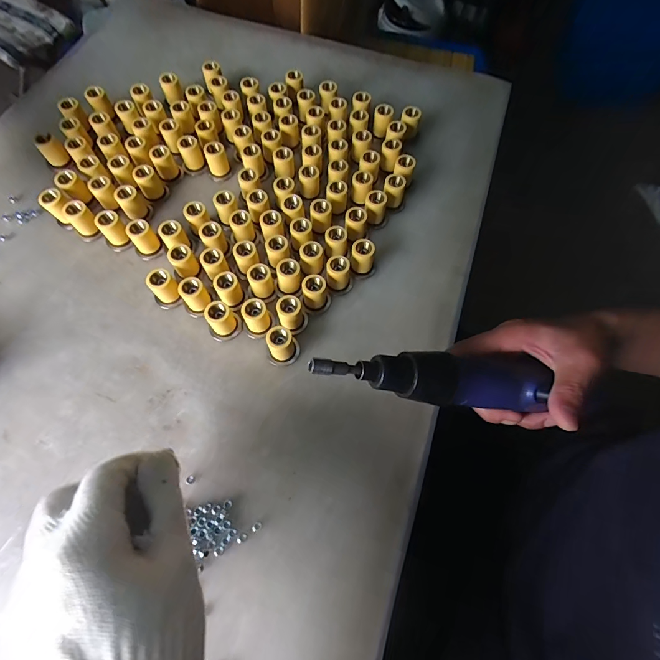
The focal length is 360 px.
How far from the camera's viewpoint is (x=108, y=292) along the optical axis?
0.356 metres

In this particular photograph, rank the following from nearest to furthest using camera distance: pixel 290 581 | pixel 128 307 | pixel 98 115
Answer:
pixel 290 581 → pixel 128 307 → pixel 98 115

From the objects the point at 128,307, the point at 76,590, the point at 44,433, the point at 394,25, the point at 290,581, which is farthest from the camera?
the point at 394,25

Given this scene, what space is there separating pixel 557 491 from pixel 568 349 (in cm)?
17.2

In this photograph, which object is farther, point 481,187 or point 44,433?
point 481,187

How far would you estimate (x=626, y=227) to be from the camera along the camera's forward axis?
4.115 ft

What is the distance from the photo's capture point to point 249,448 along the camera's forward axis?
11.63 inches

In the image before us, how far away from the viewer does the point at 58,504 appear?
0.194 metres

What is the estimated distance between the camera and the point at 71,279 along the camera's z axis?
1.178ft

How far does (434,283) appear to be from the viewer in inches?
14.57

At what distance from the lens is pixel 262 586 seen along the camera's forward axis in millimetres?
259

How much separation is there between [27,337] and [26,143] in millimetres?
250

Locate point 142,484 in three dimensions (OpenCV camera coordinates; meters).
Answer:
(-0.109, 0.090, 0.209)

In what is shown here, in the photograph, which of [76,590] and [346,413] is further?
[346,413]

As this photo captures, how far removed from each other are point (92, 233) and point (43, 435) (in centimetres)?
20.3

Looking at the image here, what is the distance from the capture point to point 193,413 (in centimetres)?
31.0

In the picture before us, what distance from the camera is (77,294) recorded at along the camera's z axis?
354mm

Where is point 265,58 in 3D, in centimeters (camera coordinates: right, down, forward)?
(-9.2, -38.8, 51.1)

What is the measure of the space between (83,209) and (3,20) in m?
1.618

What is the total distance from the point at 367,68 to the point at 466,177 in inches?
9.79

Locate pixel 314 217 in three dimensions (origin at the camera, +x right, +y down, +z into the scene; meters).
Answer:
(-0.016, -0.115, 0.366)

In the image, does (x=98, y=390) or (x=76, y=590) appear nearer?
(x=76, y=590)

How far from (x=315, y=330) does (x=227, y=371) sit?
0.090m
